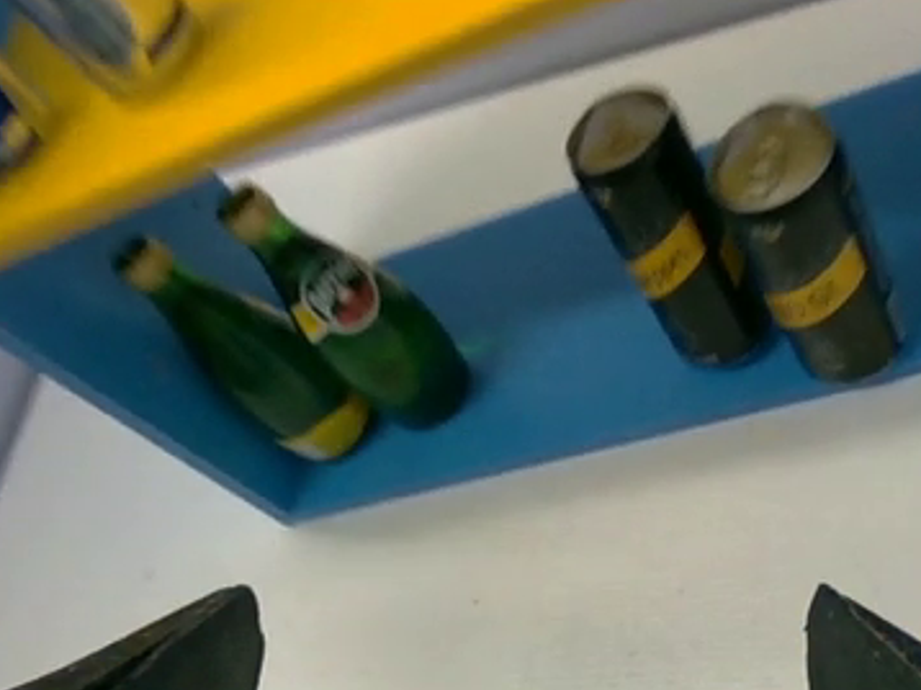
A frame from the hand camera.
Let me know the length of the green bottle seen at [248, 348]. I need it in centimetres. 17.9
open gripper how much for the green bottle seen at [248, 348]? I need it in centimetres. 5.2
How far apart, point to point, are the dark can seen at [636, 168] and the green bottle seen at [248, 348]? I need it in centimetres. 25.5
